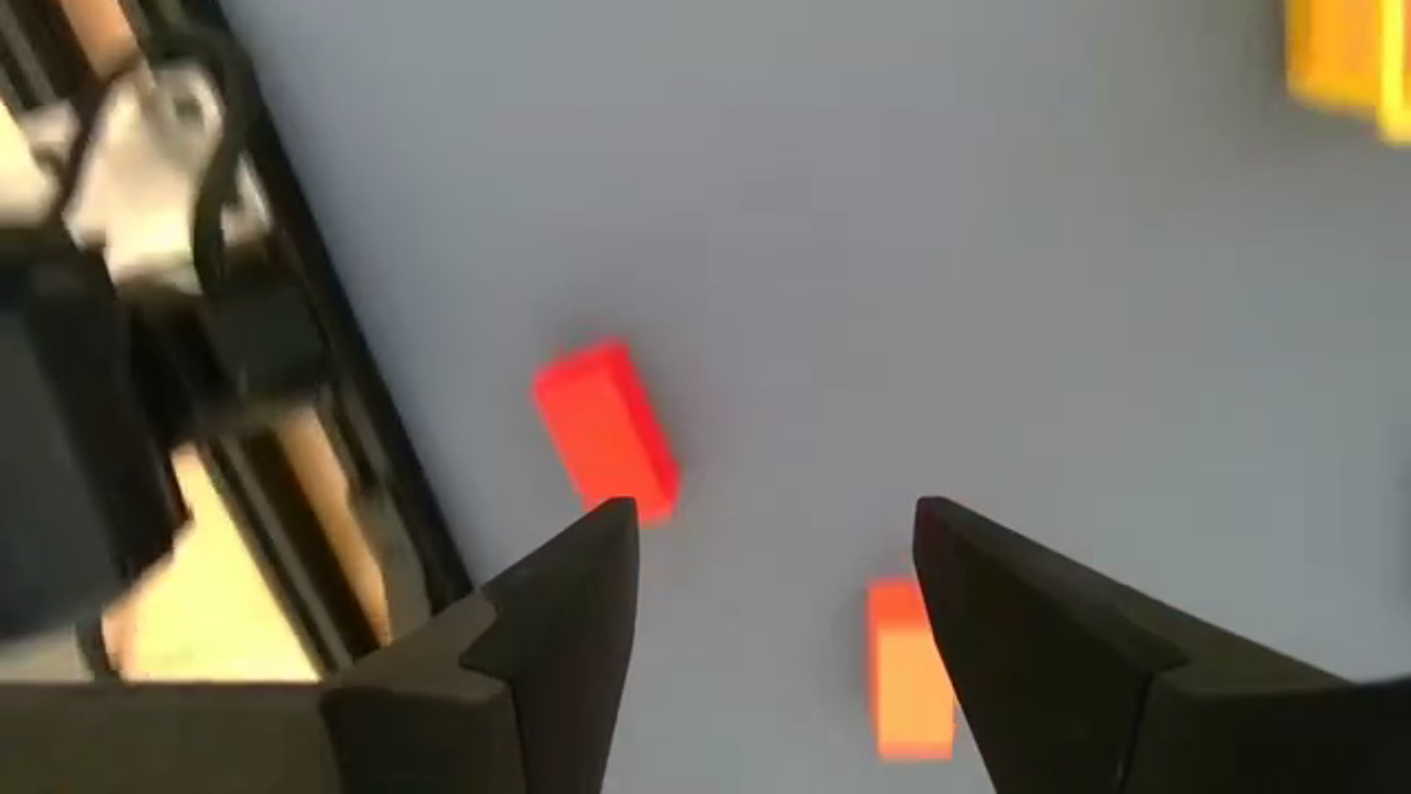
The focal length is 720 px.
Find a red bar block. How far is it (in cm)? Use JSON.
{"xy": [589, 395], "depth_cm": 24.4}
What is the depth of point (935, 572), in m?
0.097
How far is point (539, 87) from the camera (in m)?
0.239
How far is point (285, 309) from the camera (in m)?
0.221
